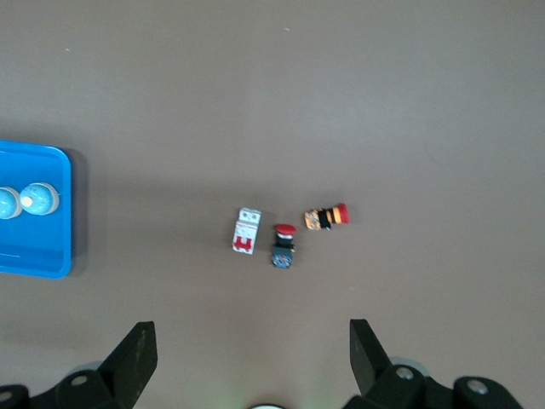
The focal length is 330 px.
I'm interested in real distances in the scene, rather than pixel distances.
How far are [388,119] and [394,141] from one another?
4.1 cm

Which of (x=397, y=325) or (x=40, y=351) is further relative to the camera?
(x=40, y=351)

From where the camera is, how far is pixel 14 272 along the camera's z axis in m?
0.651

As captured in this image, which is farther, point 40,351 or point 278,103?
point 40,351

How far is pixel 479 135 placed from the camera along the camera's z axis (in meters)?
0.579

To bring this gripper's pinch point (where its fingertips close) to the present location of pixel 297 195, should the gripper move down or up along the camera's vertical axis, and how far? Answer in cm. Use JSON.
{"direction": "up", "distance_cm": 7.9}

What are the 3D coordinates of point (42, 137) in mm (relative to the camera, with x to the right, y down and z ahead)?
(-451, -132, 633)

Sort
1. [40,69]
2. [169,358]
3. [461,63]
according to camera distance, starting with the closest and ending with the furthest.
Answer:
1. [461,63]
2. [40,69]
3. [169,358]

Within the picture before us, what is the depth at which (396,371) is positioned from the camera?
0.105m

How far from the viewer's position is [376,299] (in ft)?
2.119

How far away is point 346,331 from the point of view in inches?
26.06

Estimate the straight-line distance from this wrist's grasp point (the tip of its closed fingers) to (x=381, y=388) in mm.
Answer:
79

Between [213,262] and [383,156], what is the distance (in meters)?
0.381

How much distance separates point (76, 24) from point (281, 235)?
53.5 cm

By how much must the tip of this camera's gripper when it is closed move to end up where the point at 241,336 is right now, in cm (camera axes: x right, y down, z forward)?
(-5.8, 20.9, 51.5)

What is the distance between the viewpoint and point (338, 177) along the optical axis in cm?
60.9

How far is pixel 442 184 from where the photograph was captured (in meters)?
0.599

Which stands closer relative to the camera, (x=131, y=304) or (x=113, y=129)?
(x=113, y=129)

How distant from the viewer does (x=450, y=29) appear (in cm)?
55.2

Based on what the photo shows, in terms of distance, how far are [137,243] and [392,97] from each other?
556 millimetres

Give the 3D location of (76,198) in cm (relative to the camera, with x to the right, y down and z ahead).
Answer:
(-39.5, -1.4, 65.1)

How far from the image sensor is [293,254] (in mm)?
640

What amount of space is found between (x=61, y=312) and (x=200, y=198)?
0.400m

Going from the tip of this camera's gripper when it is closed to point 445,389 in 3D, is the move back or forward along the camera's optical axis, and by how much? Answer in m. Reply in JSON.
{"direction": "back", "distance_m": 0.060}

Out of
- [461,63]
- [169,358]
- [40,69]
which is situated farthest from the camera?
[169,358]

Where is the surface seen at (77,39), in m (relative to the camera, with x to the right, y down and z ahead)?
(-0.361, -0.304, 0.597)

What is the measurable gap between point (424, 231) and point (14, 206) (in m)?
0.792
